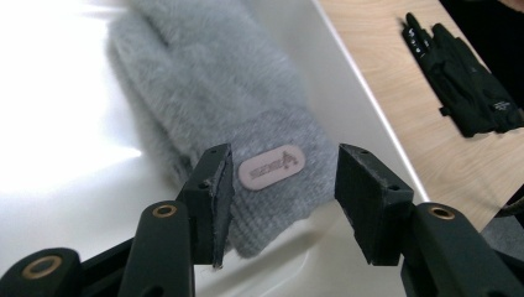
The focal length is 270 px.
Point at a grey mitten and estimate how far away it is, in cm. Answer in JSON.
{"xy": [210, 72], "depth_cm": 14.9}
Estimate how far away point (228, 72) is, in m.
0.15
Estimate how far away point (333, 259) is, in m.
0.20
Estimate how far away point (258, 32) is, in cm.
17.3
